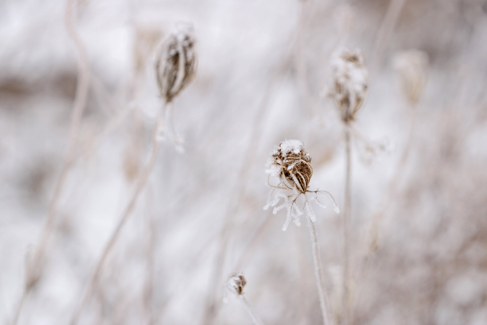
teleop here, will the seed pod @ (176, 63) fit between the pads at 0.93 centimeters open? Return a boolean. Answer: False
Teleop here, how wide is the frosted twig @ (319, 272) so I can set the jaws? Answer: 0.3 centimeters
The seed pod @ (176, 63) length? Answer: 4.4 centimeters
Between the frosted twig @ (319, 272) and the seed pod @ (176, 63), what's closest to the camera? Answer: The frosted twig
